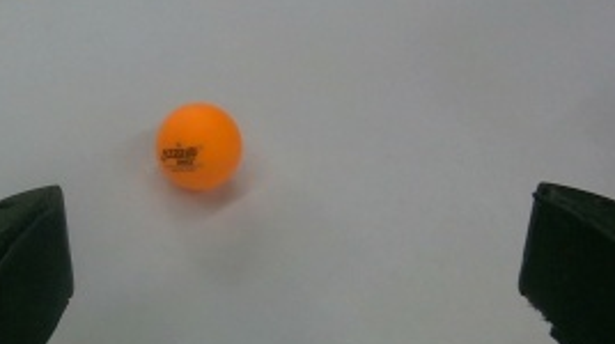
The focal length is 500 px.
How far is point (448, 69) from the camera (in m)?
0.337
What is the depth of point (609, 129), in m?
0.322
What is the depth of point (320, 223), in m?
0.240
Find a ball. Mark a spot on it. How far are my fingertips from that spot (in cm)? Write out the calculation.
Where the fingertips would meet: pixel (288, 207), depth ≈ 11.4 cm
Ball: pixel (200, 145), depth ≈ 21.4 cm
Forward = object depth - fingertip depth = 21.4 - 11.4 = 10.0 cm
Right of the fingertips ≈ -2.9 cm
Down from the fingertips ≈ -2.0 cm
Total distance = √(forward² + right² + down²) = √(10.0² + (-2.9)² + (-2.0)²) = 10.6 cm
